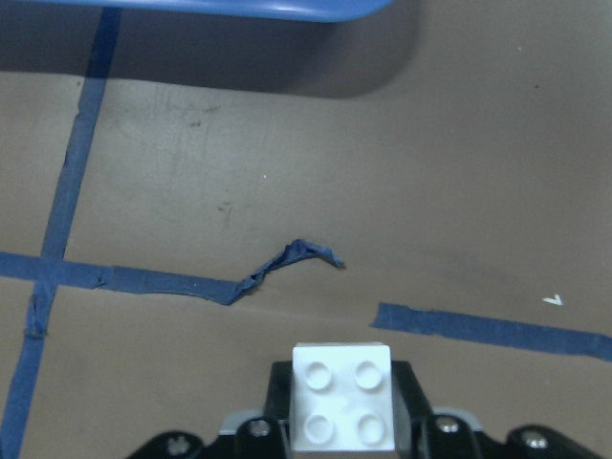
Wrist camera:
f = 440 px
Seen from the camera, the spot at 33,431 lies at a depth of 17.1 cm.
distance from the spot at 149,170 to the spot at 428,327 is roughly 13.2 cm
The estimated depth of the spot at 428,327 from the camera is 17.5 cm.
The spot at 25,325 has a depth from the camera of 17.9 cm.
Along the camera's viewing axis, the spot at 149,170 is 19.0 cm out.
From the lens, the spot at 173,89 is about 19.6 cm away.
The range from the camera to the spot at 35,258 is 18.4 cm.
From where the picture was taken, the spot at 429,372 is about 17.2 cm away.
